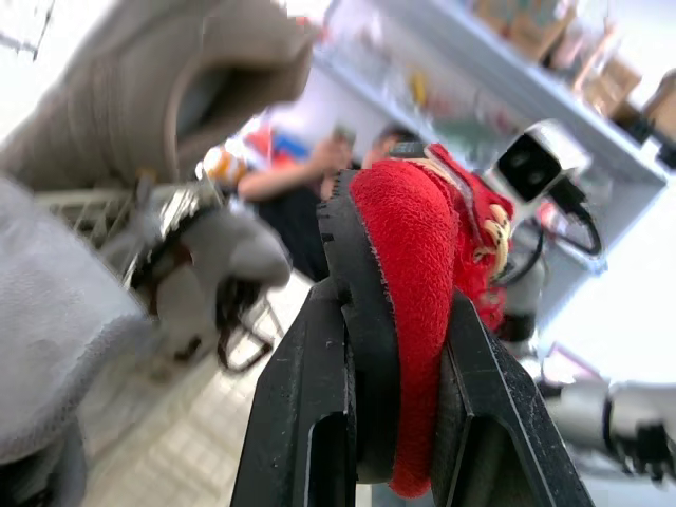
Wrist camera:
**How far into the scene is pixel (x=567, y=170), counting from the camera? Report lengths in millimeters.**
281 millimeters.

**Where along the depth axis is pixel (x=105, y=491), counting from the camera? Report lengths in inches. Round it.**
11 inches.

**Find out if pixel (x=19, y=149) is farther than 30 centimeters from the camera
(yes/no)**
No.

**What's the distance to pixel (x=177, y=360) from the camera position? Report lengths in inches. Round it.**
9 inches.

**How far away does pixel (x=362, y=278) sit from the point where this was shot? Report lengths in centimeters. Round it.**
7 centimeters.

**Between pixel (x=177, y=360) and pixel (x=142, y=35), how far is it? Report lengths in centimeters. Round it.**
15 centimeters.

